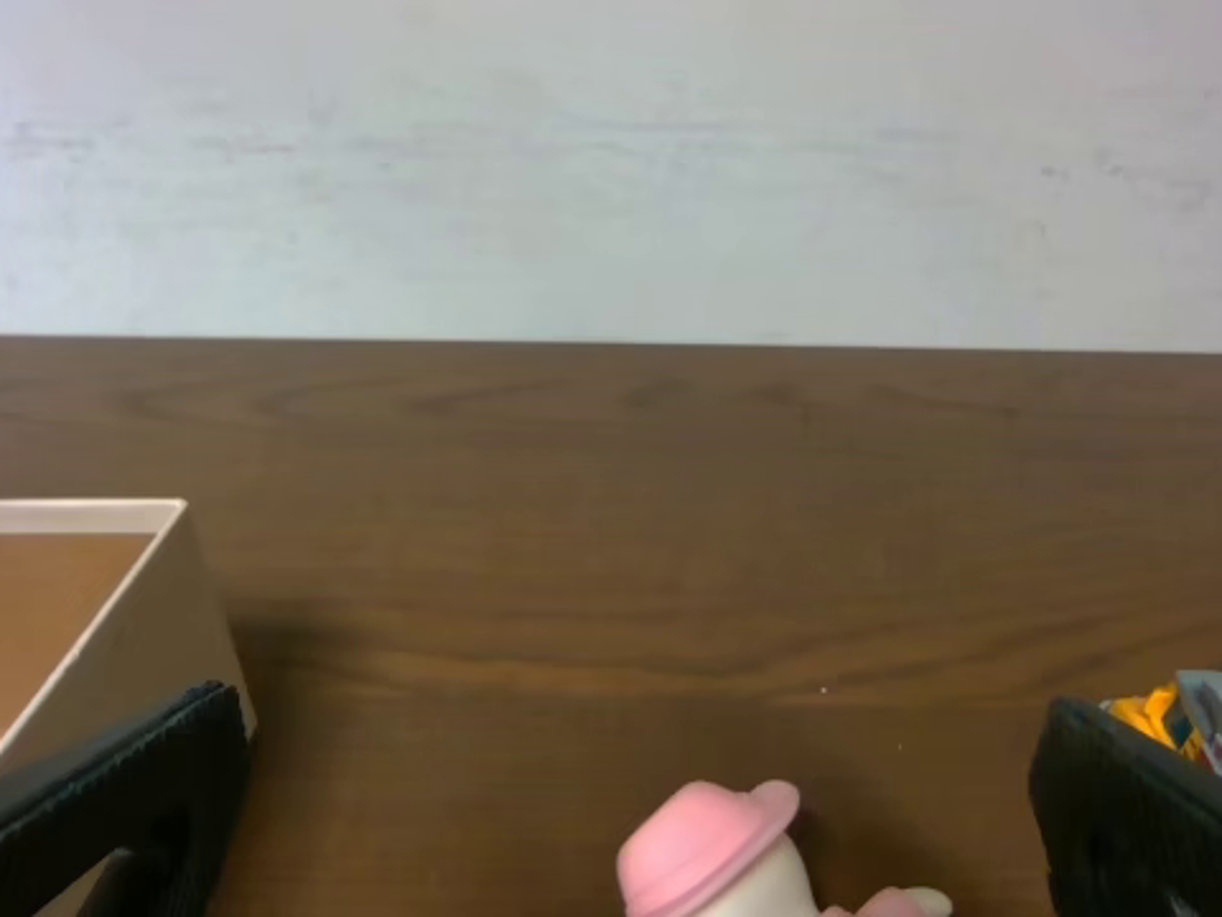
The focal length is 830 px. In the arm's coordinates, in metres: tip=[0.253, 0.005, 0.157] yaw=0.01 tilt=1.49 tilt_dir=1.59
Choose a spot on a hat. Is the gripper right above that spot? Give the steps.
Hat: pixel (711, 831)
Going straight down, the gripper lands: below the picture
Offset right in the picture: about 0.017 m
Offset up in the picture: about 0.076 m
Picture right, in the arm's axes = (cos(yaw), sin(yaw)) = (cos(0.01), sin(0.01)) = (1.000, 0.010)
Picture up, in the arm's axes = (-sin(yaw), cos(yaw)) = (-0.010, 1.000)
Move = offset right * picture right + offset up * picture up = 0.017 * (1.000, 0.010) + 0.076 * (-0.010, 1.000) = (0.016, 0.076) m
Goal = tip + move = (0.253, 0.005) + (0.016, 0.076) = (0.269, 0.081) m
Length of the move = sqrt(0.016^2 + 0.076^2) = 0.078 m
Lined up (within 0.02 m)? 0.078 >= 0.02, so no
